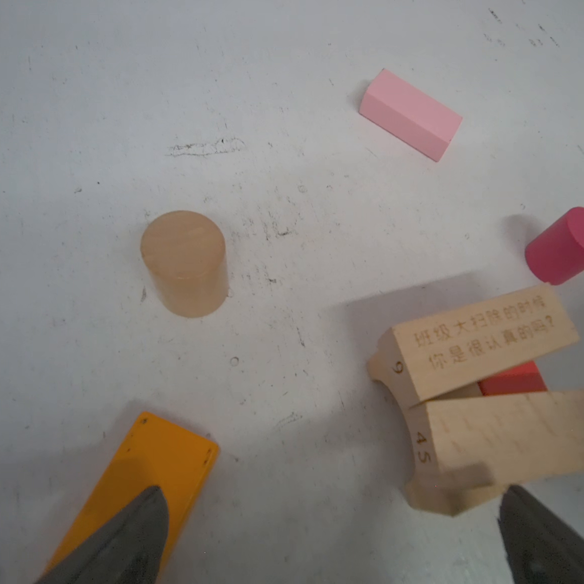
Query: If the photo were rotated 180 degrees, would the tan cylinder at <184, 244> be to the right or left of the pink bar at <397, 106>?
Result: Right.
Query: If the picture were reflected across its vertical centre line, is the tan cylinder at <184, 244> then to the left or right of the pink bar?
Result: Right.
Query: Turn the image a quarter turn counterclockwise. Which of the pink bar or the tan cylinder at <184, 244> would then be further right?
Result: The tan cylinder.
